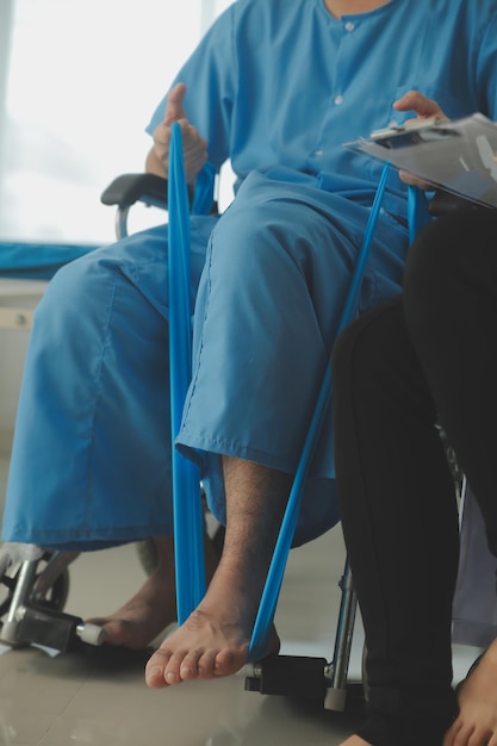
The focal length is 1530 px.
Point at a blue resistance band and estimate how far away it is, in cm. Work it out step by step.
Position in the image: (179, 392)
Endpoints: (175, 124), (186, 617)
Size in pixels = √((186 - 175)² + (617 - 124)²) = 493 px
Actual size ≈ 61.0 cm
Distance from the camera = focal length · actual size / size in pixels = 1530 · 61.0 / 493 = 189.3 cm
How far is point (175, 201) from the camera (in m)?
2.007
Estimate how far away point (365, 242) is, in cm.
190.2
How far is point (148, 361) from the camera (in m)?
2.107
